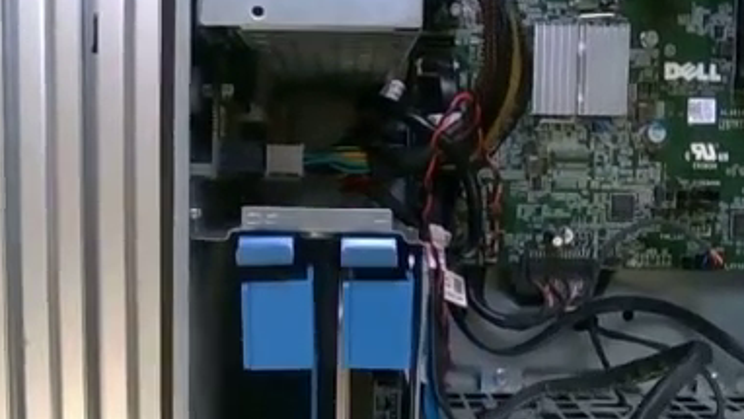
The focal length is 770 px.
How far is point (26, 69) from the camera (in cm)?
38.1
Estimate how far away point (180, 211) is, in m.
0.212
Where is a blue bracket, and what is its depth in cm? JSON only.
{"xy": [378, 301], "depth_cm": 22.5}
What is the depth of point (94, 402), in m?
0.390
